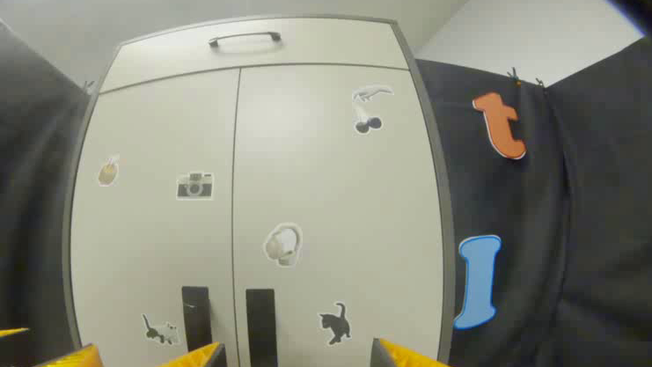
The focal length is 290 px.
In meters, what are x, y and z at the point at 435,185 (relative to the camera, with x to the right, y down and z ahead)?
(0.132, -0.001, 0.324)

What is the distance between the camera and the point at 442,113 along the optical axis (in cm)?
77.0

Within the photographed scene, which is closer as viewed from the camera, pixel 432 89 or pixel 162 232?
pixel 162 232

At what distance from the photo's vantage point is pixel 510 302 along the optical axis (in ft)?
2.042

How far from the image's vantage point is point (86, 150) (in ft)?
1.010

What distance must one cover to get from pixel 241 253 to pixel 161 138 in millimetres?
200

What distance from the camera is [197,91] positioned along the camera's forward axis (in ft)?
1.130

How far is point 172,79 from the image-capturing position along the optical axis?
1.148 ft

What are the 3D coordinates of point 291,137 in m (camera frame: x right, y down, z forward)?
(-0.039, -0.062, 0.330)

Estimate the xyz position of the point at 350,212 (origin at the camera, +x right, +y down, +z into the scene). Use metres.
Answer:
(0.027, 0.035, 0.304)

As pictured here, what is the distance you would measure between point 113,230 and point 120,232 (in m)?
0.012

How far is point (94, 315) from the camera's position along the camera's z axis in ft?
0.768

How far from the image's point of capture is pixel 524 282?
0.632 metres

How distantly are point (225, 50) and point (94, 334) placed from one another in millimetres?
505

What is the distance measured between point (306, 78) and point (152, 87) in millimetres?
228

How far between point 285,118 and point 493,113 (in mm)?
748

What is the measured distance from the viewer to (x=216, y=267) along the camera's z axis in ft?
0.900

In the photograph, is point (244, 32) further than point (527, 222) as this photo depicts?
No

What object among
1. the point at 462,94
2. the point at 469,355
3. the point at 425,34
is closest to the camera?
the point at 469,355

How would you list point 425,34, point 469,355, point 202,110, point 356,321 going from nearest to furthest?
point 356,321 → point 202,110 → point 469,355 → point 425,34

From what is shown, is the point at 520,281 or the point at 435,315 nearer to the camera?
the point at 435,315

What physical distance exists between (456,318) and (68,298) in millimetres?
850

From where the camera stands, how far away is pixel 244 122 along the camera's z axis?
13.10 inches
